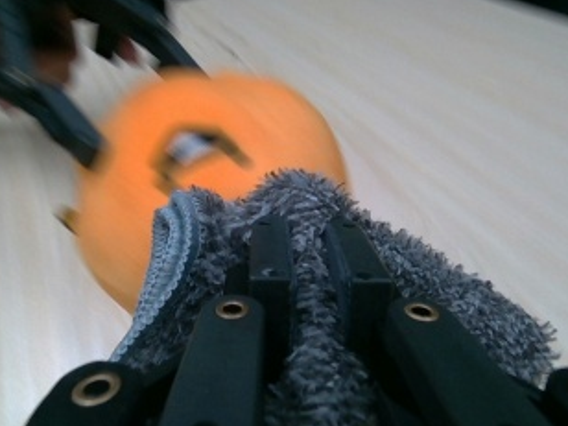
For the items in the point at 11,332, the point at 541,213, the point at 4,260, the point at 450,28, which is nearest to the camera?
the point at 11,332

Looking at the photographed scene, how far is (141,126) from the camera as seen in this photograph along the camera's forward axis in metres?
0.155

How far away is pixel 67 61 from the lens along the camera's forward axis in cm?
22.9

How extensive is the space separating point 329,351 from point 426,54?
0.398 m

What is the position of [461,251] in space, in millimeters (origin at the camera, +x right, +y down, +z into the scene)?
(98, 22, 227)

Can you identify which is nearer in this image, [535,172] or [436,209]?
[436,209]

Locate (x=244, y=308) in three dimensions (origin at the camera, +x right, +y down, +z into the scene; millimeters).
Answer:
(-7, 16, 67)

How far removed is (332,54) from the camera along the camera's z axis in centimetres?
40.7

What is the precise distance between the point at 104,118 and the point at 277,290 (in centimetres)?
31.3

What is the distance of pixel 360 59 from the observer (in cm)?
39.7

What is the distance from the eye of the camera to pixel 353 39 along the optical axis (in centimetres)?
42.9

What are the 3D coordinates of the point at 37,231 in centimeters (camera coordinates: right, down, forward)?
(-15.3, 1.1, 24.0)

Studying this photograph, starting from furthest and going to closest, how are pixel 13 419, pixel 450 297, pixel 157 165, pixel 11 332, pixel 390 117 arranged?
1. pixel 390 117
2. pixel 11 332
3. pixel 13 419
4. pixel 157 165
5. pixel 450 297

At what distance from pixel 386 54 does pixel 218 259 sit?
37.6 cm

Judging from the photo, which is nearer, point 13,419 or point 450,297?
point 450,297

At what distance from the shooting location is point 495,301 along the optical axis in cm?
9.2

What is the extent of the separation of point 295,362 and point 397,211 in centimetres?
19.2

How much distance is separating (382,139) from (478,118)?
0.083 metres

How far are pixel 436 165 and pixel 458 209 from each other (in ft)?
0.143

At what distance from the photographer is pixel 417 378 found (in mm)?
55

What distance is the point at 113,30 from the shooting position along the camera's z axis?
0.214 meters

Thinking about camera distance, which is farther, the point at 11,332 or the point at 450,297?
the point at 11,332

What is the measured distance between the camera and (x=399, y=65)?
1.269 feet
